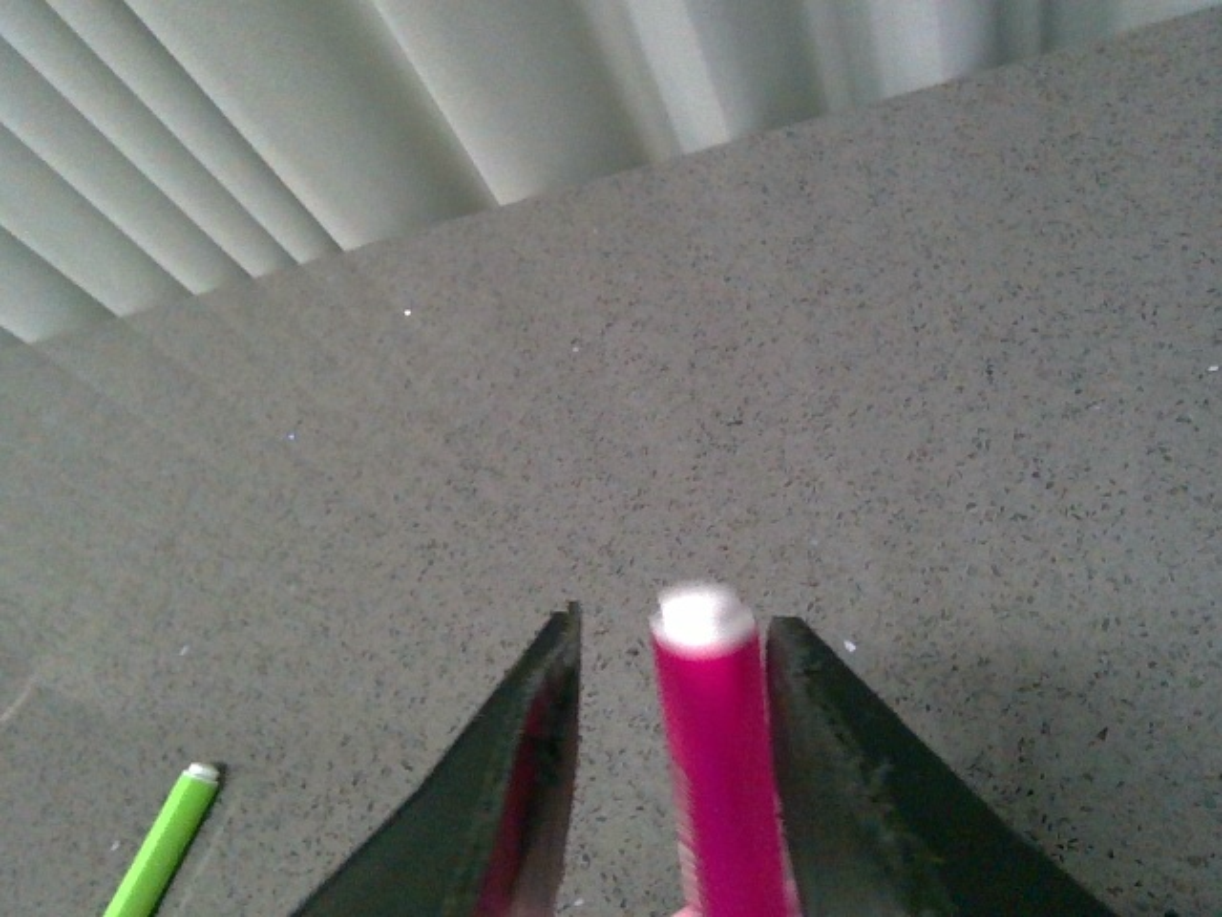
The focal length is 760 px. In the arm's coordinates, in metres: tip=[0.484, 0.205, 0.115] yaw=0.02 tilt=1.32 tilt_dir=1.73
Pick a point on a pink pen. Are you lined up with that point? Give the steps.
Pink pen: pixel (718, 810)
Going straight down, the gripper lands at: (687, 658)
Error right in the image ≈ -0.004 m
Error up in the image ≈ -0.014 m
Image right, in the arm's axes = (cos(yaw), sin(yaw)) = (cos(0.02), sin(0.02)) = (1.000, 0.020)
Image up, in the arm's axes = (-sin(yaw), cos(yaw)) = (-0.020, 1.000)
Move = error right × image right + error up × image up = -0.004 × (1.000, 0.020) + (-0.014) × (-0.020, 1.000) = (-0.004, -0.014) m
Goal = tip + move = (0.484, 0.205) + (-0.004, -0.014) = (0.480, 0.191) m
Length of the move = √((-0.004)² + (-0.014)²) = 0.015 m
Lined up (within 0.02 m)? 0.015 < 0.02, so yes
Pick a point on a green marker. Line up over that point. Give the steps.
Green marker: pixel (167, 841)
Going straight down, the gripper lands at: (687, 658)
Error right in the image ≈ -0.254 m
Error up in the image ≈ 0.038 m, after correcting for the viewing angle (in raw pixels, the point is below the landing spot)
Image right, in the arm's axes = (cos(yaw), sin(yaw)) = (cos(0.02), sin(0.02)) = (1.000, 0.020)
Image up, in the arm's axes = (-sin(yaw), cos(yaw)) = (-0.020, 1.000)
Move = error right × image right + error up × image up = -0.254 × (1.000, 0.020) + 0.038 × (-0.020, 1.000) = (-0.255, 0.033) m
Goal = tip + move = (0.484, 0.205) + (-0.255, 0.033) = (0.229, 0.238) m
Length of the move = √((-0.255)² + 0.033²) = 0.257 m
Lined up before moving (within 0.02 m)? 0.257 ≥ 0.02, so no
